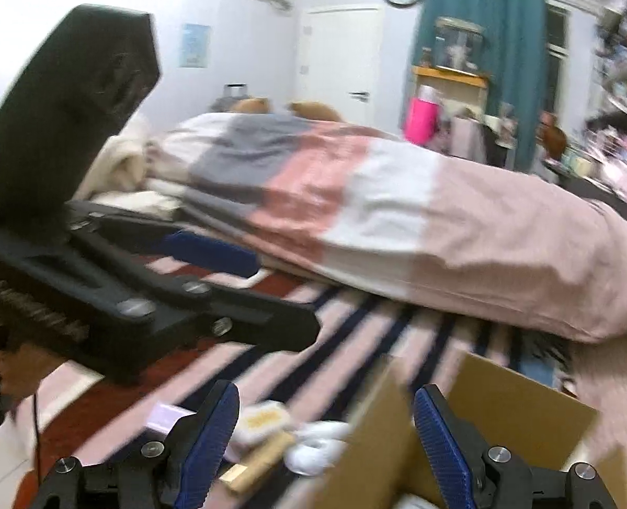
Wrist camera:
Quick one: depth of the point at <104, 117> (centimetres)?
10.5cm
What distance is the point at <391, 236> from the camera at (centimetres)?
52.5cm
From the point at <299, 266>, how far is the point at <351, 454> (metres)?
0.467m
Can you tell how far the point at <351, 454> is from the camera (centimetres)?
13.9cm
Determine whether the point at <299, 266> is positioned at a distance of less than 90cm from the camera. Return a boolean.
true
